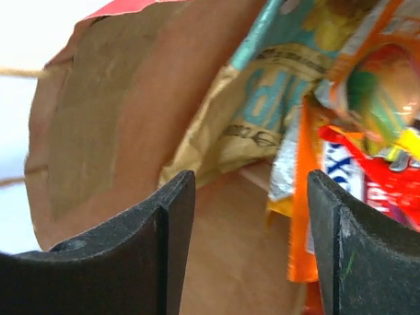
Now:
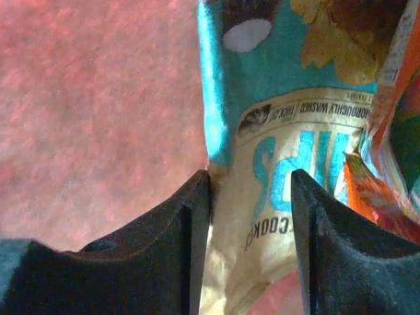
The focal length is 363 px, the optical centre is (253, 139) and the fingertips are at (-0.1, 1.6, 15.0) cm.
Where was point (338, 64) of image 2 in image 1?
[317, 33]
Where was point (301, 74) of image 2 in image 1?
[297, 33]
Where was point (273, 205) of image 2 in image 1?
[243, 116]
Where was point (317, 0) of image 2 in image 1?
out of view
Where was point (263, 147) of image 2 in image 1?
[256, 74]
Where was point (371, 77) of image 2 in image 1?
[334, 47]
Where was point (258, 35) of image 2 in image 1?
[293, 5]
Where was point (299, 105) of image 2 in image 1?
[285, 52]
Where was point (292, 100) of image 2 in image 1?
[284, 48]
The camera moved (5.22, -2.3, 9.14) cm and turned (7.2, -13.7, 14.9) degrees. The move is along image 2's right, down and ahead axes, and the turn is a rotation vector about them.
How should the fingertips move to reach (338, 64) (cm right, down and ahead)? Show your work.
In image 1: (317, 33)
Lens distortion: small
Without the rotation = (317, 33) rotated by (-7.2, 13.7, -14.9) degrees = (382, 51)
Disparity in x = 382 - 338 = 44 px
Pixels from centre = 382 - 253 = 129 px
Depth = (focal length · move right - pixels from centre · move ahead) / disparity = (363 · 5.22 - 129 · 9.14) / 44 = (1894.86 - 1179.06) / 44 = 715.8 / 44 = 16.3 cm
Right of the camera = (x - centre x) · depth / focal length = (338 - 253) · 16.3 / 363 = 3.8 cm
Down from the camera = (y - centre y) · depth / focal length = (64 - 139) · 16.3 / 363 = -3.4 cm
Offset = (right, down, depth) - fingertips = (3.8, -3.4, 16.3) - (-0.1, 1.6, 15.0) = (3.9, -5.0, 1.3) cm
Between the fingers? no
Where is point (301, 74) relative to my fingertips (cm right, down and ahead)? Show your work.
In image 1: (297, 33)
Lens distortion: small
Without the rotation = (297, 33) rotated by (-7.2, 13.7, -14.9) degrees = (361, 58)
Disparity in x = 361 - 301 = 60 px
Pixels from centre = 361 - 253 = 108 px
Depth = (focal length · move right - pixels from centre · move ahead) / disparity = (363 · 5.22 - 108 · 9.14) / 60 = (1894.86 - 987.12) / 60 = 907.74 / 60 = 15.1 cm
Right of the camera = (x - centre x) · depth / focal length = (301 - 253) · 15.1 / 363 = 2.0 cm
Down from the camera = (y - centre y) · depth / focal length = (74 - 139) · 15.1 / 363 = -2.7 cm
Offset = (right, down, depth) - fingertips = (2.0, -2.7, 15.1) - (-0.1, 1.6, 15.0) = (2.1, -4.3, 0.1) cm
Between the fingers? no
